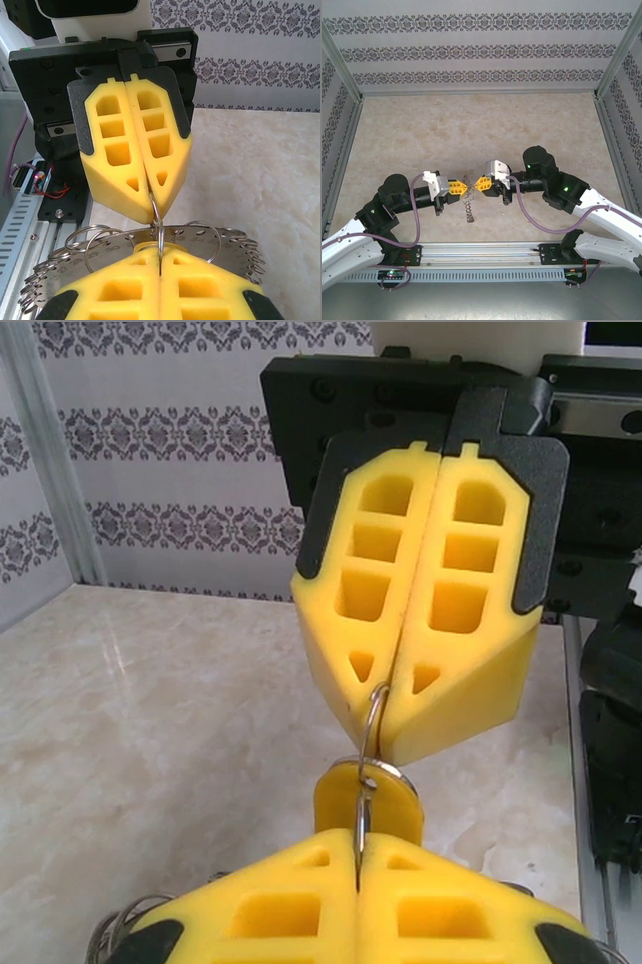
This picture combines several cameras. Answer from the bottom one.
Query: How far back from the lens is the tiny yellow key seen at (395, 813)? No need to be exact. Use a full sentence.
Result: The tiny yellow key seen at (395, 813) sits 4 in from the camera.
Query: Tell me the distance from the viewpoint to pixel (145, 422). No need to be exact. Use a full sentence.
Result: From the viewpoint of this photo, pixel (145, 422) is 31 in away.
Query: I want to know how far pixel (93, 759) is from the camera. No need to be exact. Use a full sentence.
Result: In this image, the depth of pixel (93, 759) is roughly 21 in.
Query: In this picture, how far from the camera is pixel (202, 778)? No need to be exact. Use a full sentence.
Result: From the lens, pixel (202, 778) is about 20 in away.
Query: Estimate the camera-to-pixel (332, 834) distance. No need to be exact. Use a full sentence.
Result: Looking through the camera, pixel (332, 834) is about 3 in away.
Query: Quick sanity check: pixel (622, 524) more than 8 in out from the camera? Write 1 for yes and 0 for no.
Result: 0
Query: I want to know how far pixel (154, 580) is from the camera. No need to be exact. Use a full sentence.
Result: Looking through the camera, pixel (154, 580) is about 36 in away.
